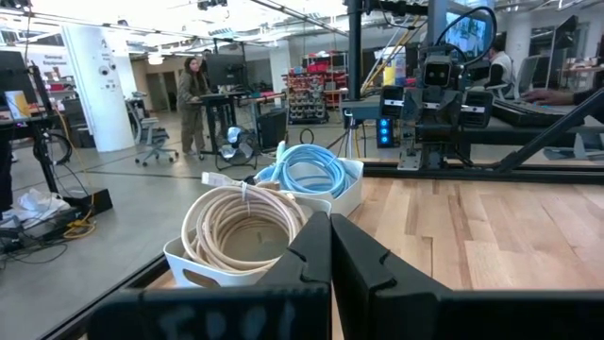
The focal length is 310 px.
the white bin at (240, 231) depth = 17 inches
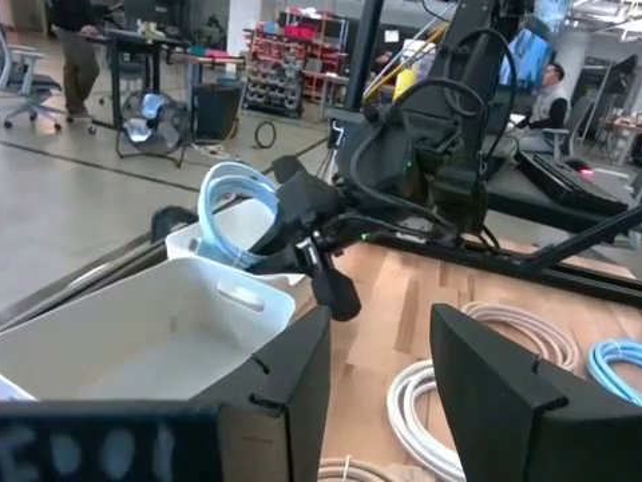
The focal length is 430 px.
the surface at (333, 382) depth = 17 inches
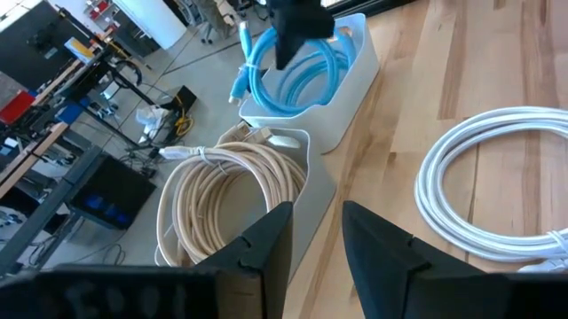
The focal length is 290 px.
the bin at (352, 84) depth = 16 inches
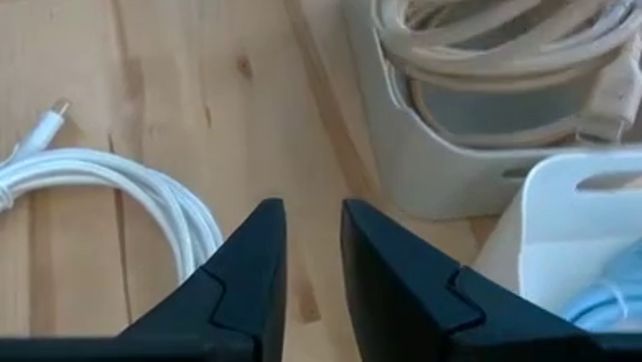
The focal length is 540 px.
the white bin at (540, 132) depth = 9 inches
